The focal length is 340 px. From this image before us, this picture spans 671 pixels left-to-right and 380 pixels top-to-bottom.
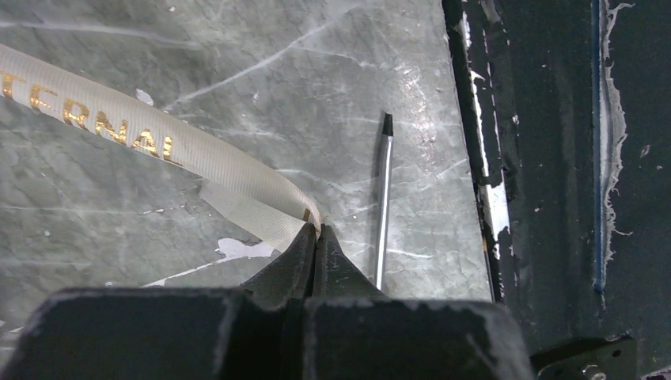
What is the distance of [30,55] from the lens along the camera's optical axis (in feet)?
0.41

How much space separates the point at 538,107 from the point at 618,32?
1.77 inches

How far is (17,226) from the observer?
0.516ft

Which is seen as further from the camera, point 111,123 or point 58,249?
point 58,249

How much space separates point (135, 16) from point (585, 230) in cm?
24.9

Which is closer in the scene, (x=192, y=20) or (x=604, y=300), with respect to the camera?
(x=192, y=20)

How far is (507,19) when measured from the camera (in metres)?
0.15

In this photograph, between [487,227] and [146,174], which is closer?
[146,174]

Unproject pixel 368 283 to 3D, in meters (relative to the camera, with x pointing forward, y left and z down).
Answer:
(0.085, -0.008, 0.023)

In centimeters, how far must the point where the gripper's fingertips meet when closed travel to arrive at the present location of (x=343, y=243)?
3.5

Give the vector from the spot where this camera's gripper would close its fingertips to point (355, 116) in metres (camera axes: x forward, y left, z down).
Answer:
(0.009, -0.016, -0.052)

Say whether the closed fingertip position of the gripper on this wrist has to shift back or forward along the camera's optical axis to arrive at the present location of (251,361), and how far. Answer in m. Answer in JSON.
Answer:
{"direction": "back", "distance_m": 0.107}

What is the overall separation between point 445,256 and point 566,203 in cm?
7.2

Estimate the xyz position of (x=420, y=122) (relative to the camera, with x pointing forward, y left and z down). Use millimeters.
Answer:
(163, -41, -33)

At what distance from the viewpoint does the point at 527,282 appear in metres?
0.20

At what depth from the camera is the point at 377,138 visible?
0.16 m

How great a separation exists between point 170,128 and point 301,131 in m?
0.06

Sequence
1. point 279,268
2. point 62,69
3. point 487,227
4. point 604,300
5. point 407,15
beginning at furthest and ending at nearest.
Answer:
point 604,300
point 487,227
point 407,15
point 62,69
point 279,268

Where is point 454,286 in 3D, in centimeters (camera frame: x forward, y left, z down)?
(20.1, -7.1, 5.6)

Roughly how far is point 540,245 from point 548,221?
0.02 metres

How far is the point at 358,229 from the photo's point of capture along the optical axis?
179 mm

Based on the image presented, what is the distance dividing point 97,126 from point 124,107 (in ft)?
0.04

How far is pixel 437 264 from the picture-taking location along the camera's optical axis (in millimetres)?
193

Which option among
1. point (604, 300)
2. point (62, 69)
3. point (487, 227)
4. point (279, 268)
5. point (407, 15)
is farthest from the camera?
point (604, 300)

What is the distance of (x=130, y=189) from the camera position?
0.517 ft

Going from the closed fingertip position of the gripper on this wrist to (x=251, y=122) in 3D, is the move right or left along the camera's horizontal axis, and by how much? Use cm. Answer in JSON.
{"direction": "left", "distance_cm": 3.1}

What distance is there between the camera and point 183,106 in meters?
0.15
